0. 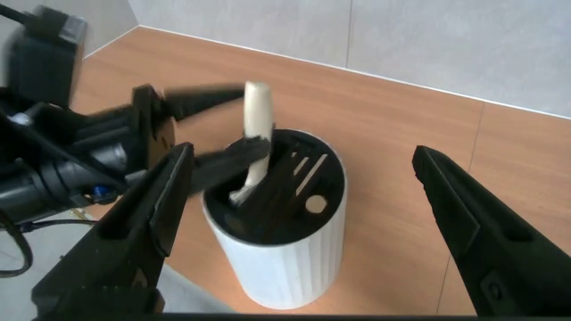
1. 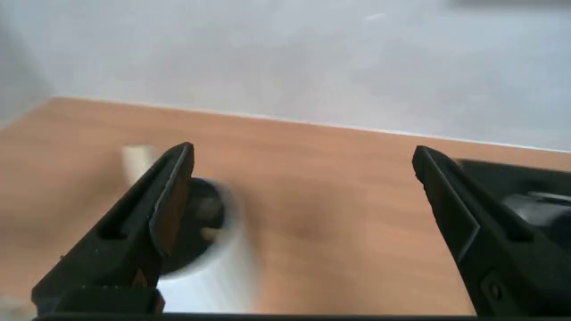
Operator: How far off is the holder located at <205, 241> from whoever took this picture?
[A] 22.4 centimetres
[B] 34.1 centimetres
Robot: B
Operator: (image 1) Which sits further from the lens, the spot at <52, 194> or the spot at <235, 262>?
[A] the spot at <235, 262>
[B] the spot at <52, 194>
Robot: B
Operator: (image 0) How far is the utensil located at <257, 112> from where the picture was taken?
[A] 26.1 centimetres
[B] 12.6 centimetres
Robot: A
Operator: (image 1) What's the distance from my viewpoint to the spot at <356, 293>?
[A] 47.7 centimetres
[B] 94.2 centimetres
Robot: A
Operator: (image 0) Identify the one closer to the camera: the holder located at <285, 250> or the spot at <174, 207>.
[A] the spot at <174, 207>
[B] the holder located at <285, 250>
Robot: A
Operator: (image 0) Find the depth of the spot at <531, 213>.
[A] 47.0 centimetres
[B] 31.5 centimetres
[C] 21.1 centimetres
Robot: A
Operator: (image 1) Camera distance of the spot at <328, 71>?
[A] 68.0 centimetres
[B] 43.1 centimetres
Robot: A
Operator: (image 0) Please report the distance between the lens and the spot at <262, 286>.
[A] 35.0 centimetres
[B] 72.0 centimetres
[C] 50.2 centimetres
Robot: A
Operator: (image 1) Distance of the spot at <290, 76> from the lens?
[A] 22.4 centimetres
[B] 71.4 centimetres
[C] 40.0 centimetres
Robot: B
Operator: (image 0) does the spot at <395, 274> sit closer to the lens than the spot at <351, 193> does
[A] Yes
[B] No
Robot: A
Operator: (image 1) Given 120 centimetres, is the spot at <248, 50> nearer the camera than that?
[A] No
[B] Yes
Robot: B
